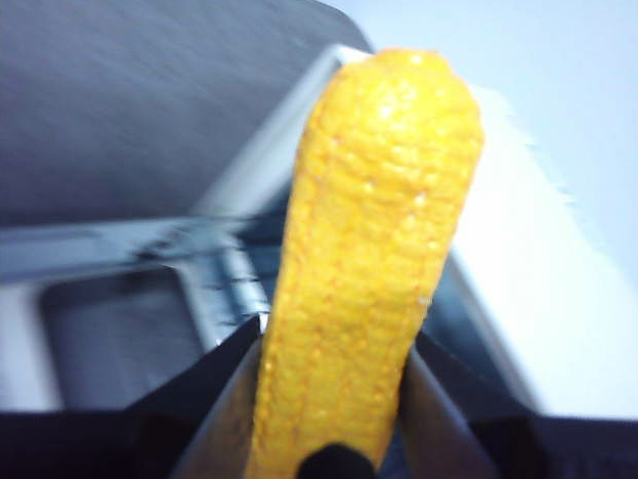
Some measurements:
Locate the corn and estimate the distance from the camera (inches). [366, 249], 3.6 inches
What's the distance to the spot at pixel [132, 96] from the camera position? I need it in inches. Answer in a sentence. From the lens, the spot at pixel [132, 96] is about 16.8 inches away.
